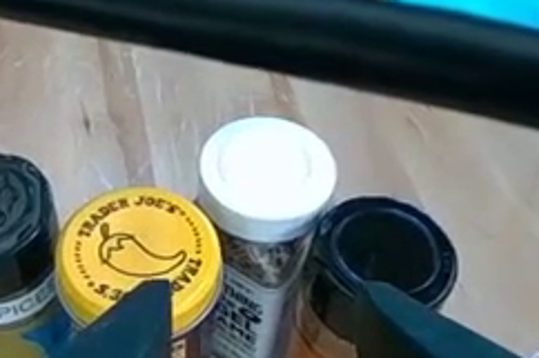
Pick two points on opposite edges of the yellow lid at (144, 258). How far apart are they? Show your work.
Real size ≈ 4.7 cm
Opposite edges: (59, 249), (221, 267)
Apparent size = sqrt((221 - 59)^2 + (267 - 249)^2) = 163 px
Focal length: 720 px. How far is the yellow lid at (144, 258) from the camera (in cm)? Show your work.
Depth = focal length * real size / apparent size = 720 * 4.7 / 163 = 20.8 cm
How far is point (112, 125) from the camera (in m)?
0.396
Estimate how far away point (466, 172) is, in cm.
38.2
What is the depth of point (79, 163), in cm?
37.7
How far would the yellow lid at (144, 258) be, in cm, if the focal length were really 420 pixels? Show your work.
Depth = focal length * real size / apparent size = 420 * 4.7 / 163 = 12.1 cm
